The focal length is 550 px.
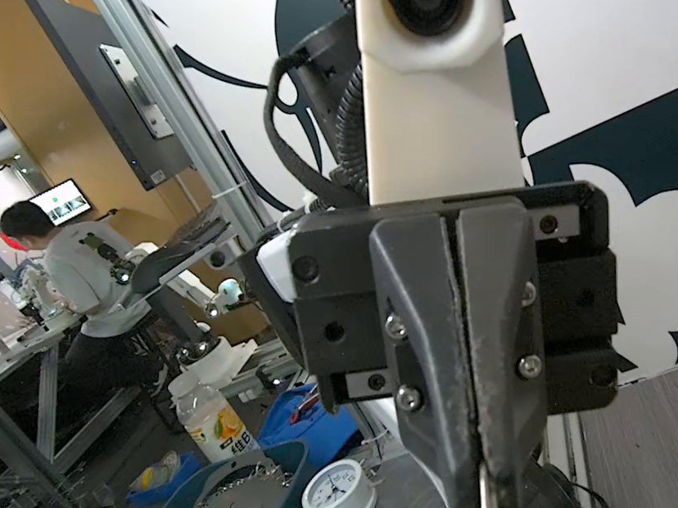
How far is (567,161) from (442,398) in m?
0.58

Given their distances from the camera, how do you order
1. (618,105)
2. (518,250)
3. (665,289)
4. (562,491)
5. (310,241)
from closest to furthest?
(518,250)
(310,241)
(562,491)
(618,105)
(665,289)

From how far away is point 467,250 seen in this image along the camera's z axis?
5.44 inches

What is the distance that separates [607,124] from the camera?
1.913 ft

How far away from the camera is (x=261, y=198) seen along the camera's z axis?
2.457ft

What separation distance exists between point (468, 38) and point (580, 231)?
2.77 inches

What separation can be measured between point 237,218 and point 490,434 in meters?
0.67

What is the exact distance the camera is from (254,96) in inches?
27.46

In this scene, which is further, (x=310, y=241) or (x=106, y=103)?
(x=106, y=103)

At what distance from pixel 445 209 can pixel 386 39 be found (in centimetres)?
4.6

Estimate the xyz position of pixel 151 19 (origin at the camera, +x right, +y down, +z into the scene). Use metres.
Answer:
(-0.196, -0.248, 0.697)

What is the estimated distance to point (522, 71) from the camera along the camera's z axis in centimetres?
59.2

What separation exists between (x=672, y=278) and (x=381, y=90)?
62.5cm

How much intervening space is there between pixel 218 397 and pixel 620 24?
2.440 ft

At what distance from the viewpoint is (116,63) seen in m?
0.77

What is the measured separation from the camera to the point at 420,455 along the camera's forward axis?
0.495 feet

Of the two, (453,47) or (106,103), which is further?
(106,103)

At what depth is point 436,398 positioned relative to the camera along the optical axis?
10.9cm

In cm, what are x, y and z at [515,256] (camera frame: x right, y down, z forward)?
(4.5, 0.1, 13.3)

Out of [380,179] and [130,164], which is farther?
[130,164]

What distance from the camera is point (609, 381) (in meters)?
0.16

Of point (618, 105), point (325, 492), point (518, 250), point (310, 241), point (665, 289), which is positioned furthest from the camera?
point (325, 492)

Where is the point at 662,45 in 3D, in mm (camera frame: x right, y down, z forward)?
(350, -215, 535)
